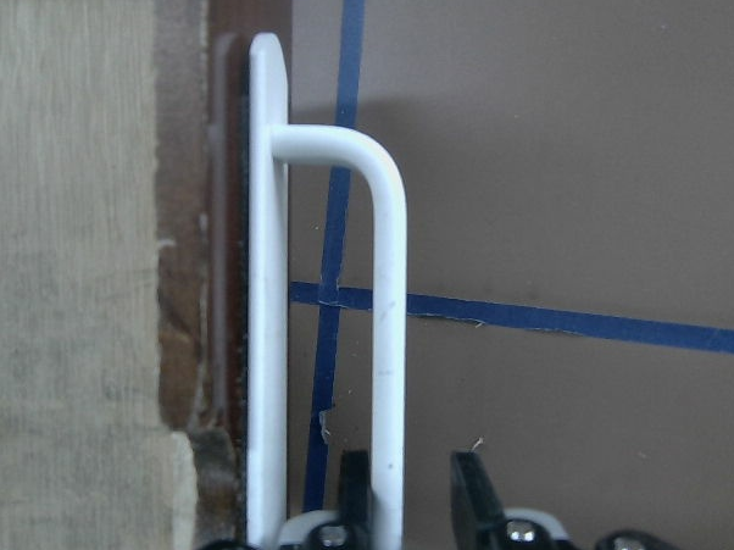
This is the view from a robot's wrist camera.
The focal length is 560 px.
How far away from the viewer does the spot at pixel <128, 77> sit? No need to be exact.
Approximately 18 cm
How far away from the viewer does the spot at pixel <415, 450> sit? No need to be exact.
Approximately 26 cm
How far away from the viewer does the spot at pixel <265, 270> sit? No need to be exact.
Approximately 16 cm
How far away from the viewer does the spot at pixel <27, 377> sit? No need to be exact.
Approximately 19 cm
How far away from the viewer does the spot at pixel <440, 23> sit? No need to be exact.
Approximately 25 cm
How far away from the viewer does the spot at pixel <132, 275> sit? No need to be exact.
Approximately 18 cm
Tell me how far it is between the spot at pixel <572, 116> and the spot at pixel <128, 77>. No need to be exact.
Approximately 17 cm
